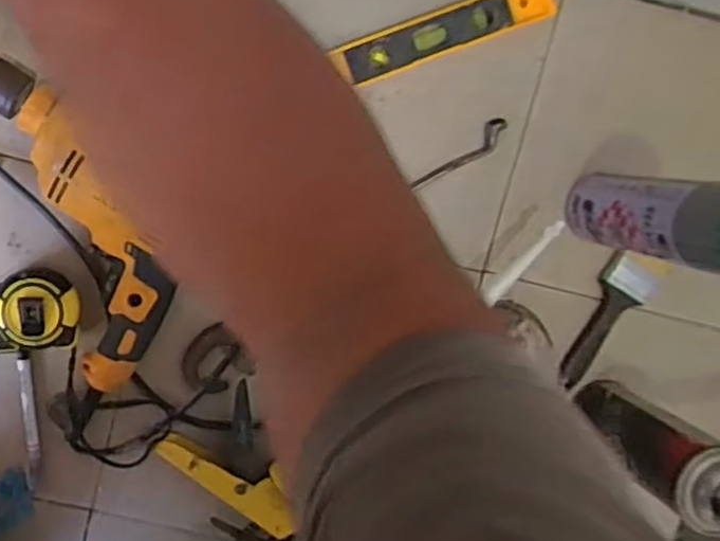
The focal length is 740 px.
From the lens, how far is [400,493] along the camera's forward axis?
0.21m

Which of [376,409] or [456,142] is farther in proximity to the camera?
[456,142]

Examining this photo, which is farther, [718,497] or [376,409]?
[718,497]

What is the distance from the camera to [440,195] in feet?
2.33

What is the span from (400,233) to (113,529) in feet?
1.83

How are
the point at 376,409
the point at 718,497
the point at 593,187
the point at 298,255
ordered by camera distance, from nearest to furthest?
1. the point at 376,409
2. the point at 298,255
3. the point at 718,497
4. the point at 593,187

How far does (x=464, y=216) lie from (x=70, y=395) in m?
0.39

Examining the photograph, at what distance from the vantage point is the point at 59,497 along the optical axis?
65.2 cm

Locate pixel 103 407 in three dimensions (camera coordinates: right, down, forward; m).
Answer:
(-0.233, 0.125, 0.656)

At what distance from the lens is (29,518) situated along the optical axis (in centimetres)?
65.0

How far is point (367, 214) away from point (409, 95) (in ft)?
1.48

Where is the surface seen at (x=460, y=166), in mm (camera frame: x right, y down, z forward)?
(89, -95, 696)

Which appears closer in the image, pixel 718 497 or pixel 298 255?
pixel 298 255

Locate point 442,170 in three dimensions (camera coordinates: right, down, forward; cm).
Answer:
(7.1, -8.9, 68.2)

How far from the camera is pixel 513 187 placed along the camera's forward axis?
71.1 centimetres

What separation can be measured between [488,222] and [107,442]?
0.41m

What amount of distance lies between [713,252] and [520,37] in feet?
0.80

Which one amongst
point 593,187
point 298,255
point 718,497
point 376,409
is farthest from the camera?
point 593,187

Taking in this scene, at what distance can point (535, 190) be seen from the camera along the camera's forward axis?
71.1 centimetres

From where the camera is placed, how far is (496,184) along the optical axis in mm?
712

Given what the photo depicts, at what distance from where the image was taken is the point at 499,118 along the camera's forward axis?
0.68 m

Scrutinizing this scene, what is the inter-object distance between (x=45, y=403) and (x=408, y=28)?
1.510 feet

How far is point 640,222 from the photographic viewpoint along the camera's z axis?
60.9 cm
